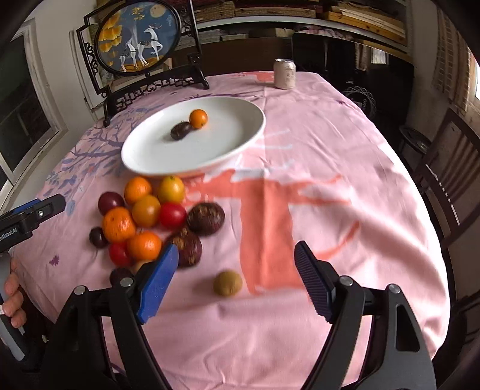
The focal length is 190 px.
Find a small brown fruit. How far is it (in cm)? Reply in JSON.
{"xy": [227, 283], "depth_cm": 14.3}
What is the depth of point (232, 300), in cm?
14.5
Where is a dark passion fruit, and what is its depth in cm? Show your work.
Pixel: (180, 130)
Edges: (171, 137), (190, 123)
Span in the image = √((190 − 171)² + (137 − 123)²) = 24 px
Physical span ≈ 4.1 cm
Depth = focal length × physical span ÷ span in the image = 190 × 4.1 ÷ 24 = 32.5 cm
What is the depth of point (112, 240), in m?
0.174
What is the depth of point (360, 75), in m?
1.575
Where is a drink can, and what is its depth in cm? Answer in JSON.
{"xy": [284, 73], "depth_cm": 42.6}
